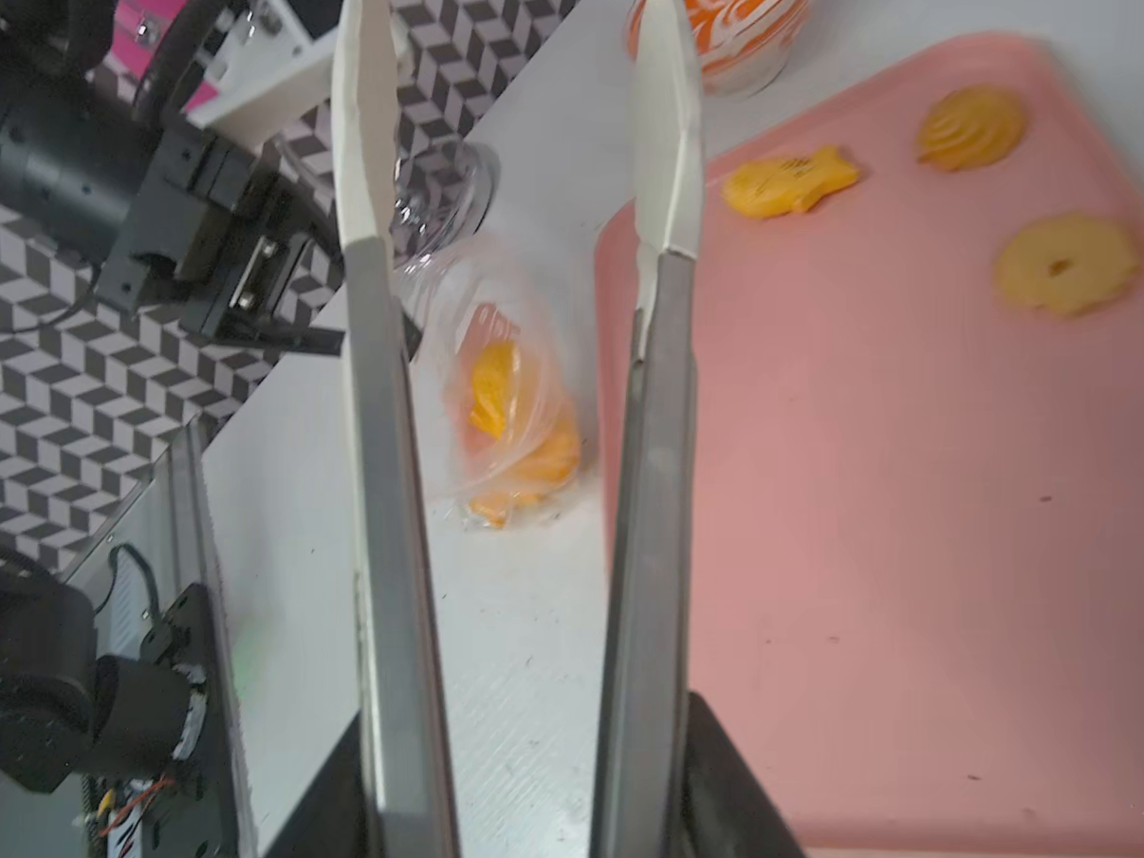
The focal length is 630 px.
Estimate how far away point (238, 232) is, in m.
0.241
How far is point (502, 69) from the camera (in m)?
0.639
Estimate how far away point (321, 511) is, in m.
0.435
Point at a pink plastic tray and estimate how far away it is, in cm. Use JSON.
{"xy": [1023, 599], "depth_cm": 19.8}
